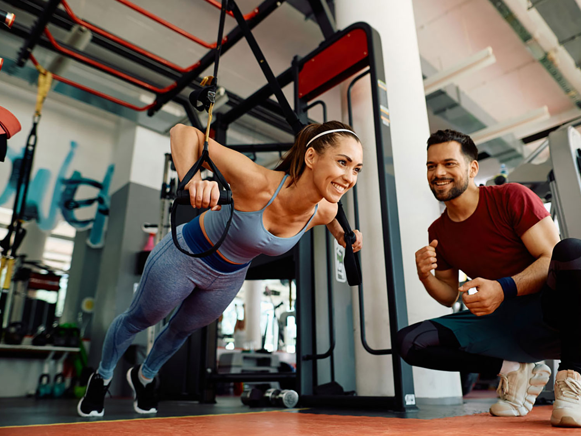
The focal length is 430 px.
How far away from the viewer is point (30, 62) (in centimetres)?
473

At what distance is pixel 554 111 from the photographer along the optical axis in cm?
648

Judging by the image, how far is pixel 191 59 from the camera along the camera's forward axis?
544 cm

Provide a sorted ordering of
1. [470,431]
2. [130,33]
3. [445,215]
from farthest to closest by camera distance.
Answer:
[130,33] → [445,215] → [470,431]

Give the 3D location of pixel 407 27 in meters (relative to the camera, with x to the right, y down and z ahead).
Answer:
(0.86, -1.40, 3.16)

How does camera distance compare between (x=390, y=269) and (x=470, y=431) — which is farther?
(x=390, y=269)

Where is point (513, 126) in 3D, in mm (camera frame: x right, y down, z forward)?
(2743, -1123, 5303)

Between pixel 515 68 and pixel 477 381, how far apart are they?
13.6ft

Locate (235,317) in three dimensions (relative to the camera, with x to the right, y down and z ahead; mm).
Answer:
(-1042, 1862, 8082)

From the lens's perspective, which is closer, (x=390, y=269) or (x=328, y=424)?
(x=328, y=424)

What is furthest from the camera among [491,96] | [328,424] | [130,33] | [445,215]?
[491,96]

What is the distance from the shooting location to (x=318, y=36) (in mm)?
4939

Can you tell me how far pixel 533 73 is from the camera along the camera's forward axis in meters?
5.75

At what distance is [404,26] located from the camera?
10.3ft

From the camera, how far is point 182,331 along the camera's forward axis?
1.82 metres

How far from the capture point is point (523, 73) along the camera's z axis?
5.76m

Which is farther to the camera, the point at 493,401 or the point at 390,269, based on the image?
the point at 493,401

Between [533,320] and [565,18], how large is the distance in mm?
4174

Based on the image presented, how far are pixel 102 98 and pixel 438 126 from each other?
4718 millimetres

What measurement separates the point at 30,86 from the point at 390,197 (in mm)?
5260

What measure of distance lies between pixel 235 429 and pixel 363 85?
7.68 ft

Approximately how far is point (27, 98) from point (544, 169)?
5.83 meters

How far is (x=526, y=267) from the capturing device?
4.88ft
